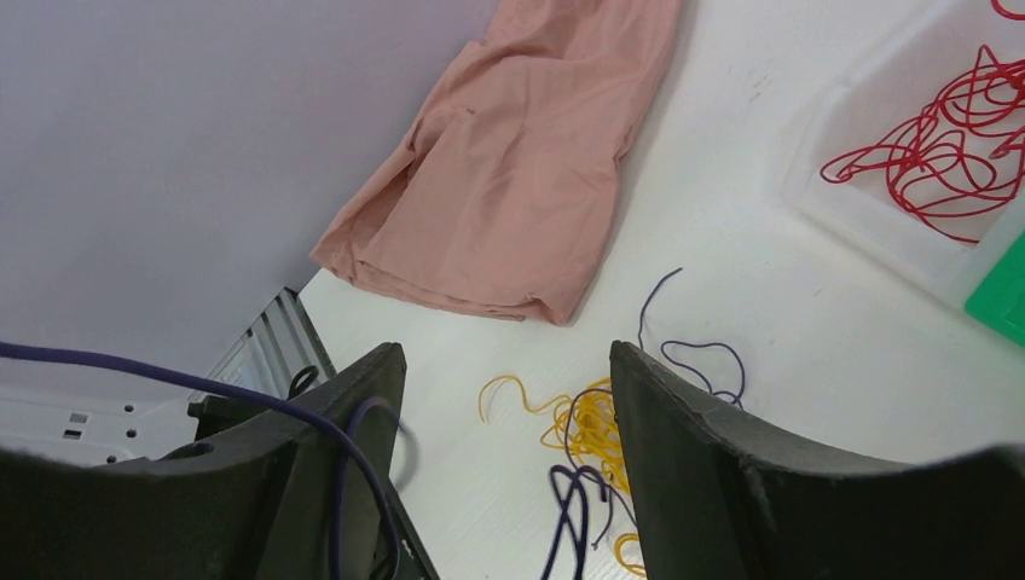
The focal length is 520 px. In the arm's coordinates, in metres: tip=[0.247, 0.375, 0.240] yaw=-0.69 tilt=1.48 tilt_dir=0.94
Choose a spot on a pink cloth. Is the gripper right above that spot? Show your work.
Pink cloth: at (468, 235)
Where the gripper would land: (705, 497)
Error right in the picture ≈ -0.176 m
Error up in the picture ≈ 0.264 m
Picture right, in the arm's axes = (cos(yaw), sin(yaw)) = (cos(-0.69), sin(-0.69)) = (0.771, -0.637)
Picture up, in the arm's axes = (-sin(yaw), cos(yaw)) = (0.637, 0.771)
Move = error right · picture right + error up · picture up = -0.176 · (0.771, -0.637) + 0.264 · (0.637, 0.771) = (0.032, 0.316) m
Goal = tip + move = (0.247, 0.375) + (0.032, 0.316) = (0.279, 0.691) m
Length of the move = √(0.032² + 0.316²) = 0.318 m
Lined up (within 0.02 m)? 0.318 ≥ 0.02, so no
